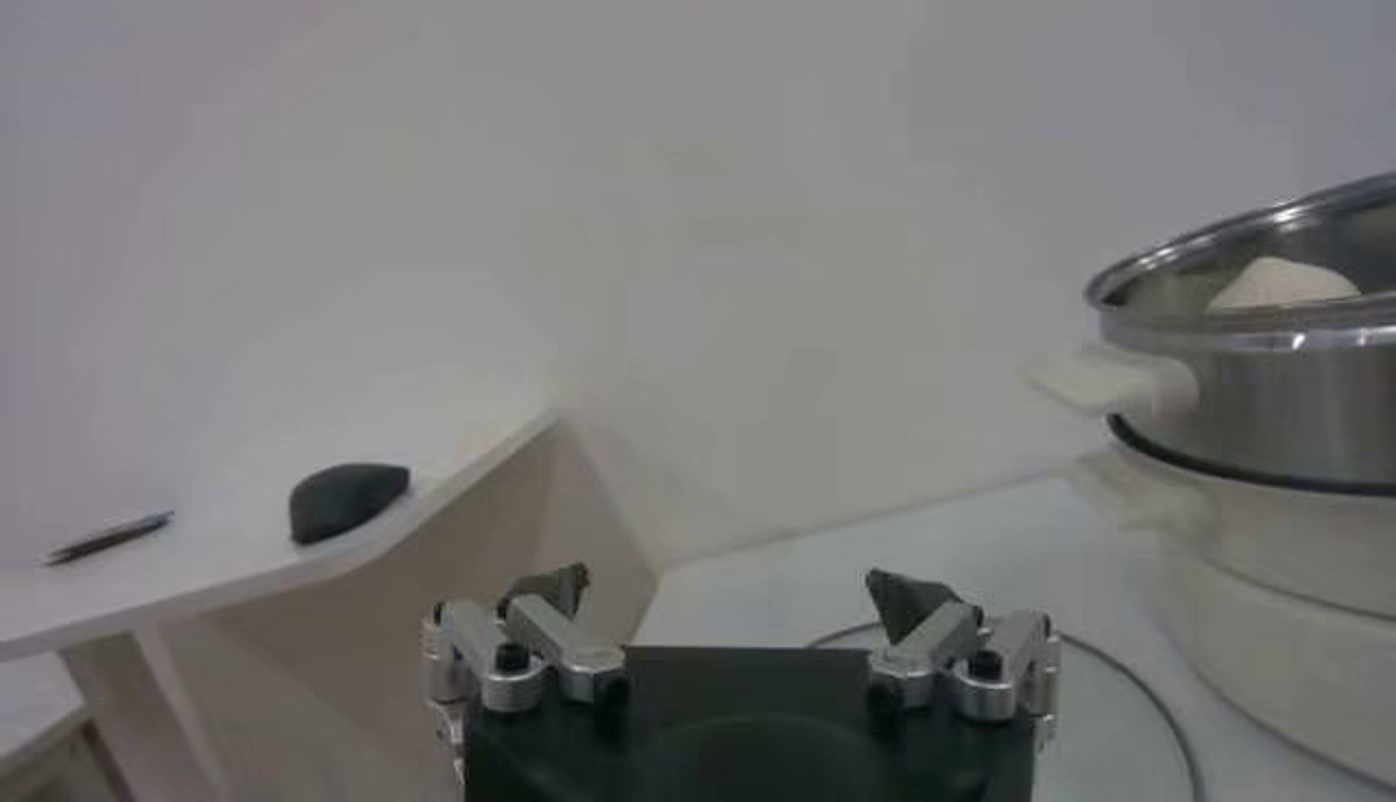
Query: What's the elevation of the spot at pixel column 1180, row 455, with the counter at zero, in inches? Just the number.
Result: 6.0
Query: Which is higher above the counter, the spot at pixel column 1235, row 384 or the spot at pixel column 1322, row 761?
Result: spot at pixel column 1235, row 384
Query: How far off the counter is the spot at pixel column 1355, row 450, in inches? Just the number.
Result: 6.6
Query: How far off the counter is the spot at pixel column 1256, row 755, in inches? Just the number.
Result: 0.0
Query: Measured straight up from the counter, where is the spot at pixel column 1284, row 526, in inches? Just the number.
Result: 5.1
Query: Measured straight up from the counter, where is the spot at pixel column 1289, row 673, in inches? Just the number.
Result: 1.9
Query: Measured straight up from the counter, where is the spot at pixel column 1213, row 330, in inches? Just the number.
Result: 8.5
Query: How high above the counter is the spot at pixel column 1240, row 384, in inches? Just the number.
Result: 7.6
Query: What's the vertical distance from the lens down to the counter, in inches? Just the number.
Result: 12.6
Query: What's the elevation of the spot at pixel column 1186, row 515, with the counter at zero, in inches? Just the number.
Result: 5.0
